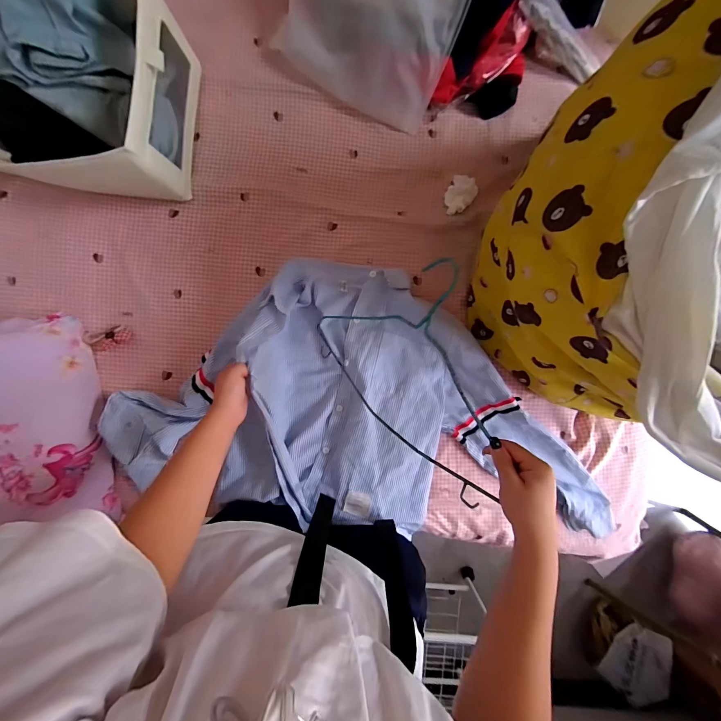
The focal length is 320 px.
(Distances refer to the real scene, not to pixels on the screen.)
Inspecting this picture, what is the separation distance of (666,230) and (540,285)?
0.14 m

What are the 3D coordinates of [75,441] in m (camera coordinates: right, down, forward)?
(-0.516, 0.147, 0.585)

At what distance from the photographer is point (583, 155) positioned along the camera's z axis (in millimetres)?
341

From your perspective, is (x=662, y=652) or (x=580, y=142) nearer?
(x=580, y=142)

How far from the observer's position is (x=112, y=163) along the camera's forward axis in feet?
1.59

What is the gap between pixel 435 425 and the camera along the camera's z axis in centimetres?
63.4

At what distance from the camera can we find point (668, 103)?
0.30 metres

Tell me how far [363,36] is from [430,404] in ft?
2.22

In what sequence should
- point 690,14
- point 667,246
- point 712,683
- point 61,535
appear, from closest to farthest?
point 61,535
point 667,246
point 690,14
point 712,683

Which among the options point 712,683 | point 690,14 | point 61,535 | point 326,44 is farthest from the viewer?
point 712,683

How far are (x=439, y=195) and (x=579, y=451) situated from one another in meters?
0.60

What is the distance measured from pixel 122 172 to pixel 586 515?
103.6cm

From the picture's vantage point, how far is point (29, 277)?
0.62 m

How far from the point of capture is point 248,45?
0.65 m

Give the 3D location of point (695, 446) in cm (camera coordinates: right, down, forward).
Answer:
(29.3, 7.5, 28.2)

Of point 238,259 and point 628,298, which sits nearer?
point 628,298

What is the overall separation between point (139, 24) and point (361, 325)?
55.0 centimetres

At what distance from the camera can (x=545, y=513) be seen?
0.33 meters

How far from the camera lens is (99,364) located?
2.037ft

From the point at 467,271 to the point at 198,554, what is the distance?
64.0cm

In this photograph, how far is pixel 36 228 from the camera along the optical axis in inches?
24.44

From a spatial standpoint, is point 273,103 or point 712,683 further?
point 712,683

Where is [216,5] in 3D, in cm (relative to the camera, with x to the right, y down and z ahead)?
(-28.7, -70.7, 64.4)
